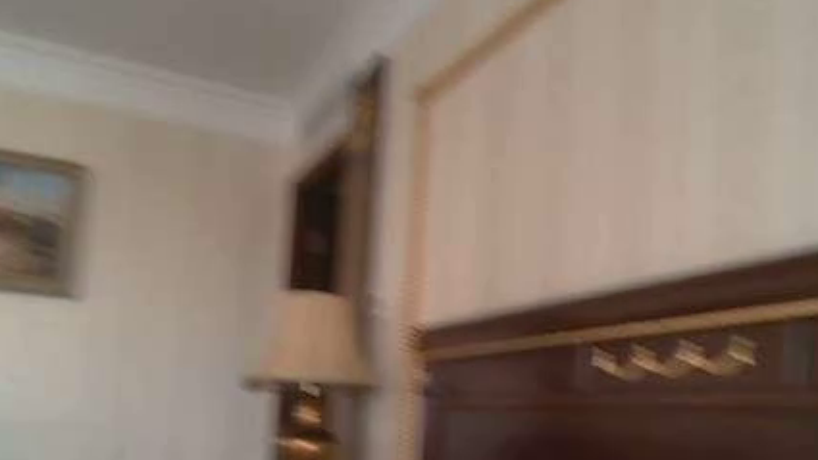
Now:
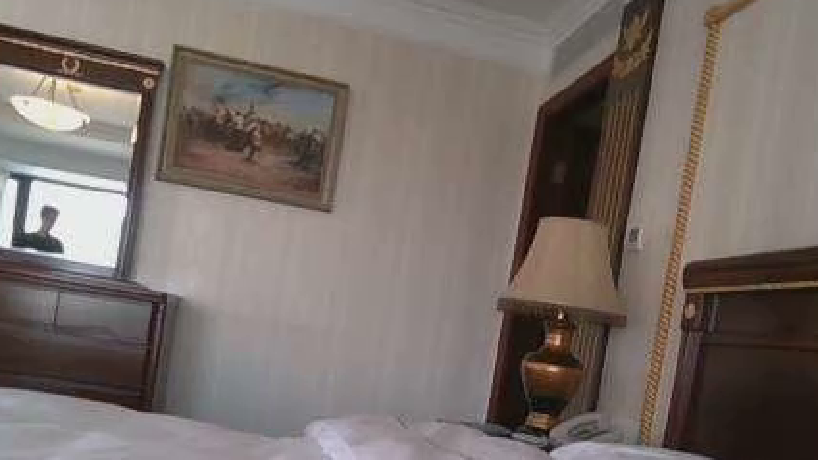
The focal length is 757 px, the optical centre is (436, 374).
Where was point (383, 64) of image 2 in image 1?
[121, 142]
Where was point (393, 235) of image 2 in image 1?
[148, 318]
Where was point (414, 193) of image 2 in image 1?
[167, 272]
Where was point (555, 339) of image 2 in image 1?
[303, 414]
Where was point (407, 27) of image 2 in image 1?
[144, 105]
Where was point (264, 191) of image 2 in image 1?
out of view
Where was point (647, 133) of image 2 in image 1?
[381, 204]
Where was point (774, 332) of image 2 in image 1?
[492, 392]
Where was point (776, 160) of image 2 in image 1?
[483, 227]
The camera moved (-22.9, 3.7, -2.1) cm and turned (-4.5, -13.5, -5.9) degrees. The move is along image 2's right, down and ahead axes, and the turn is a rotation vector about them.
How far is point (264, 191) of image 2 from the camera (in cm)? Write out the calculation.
Match in image 1: out of view, so can't triangulate
Estimated depth ≈ 345.4 cm
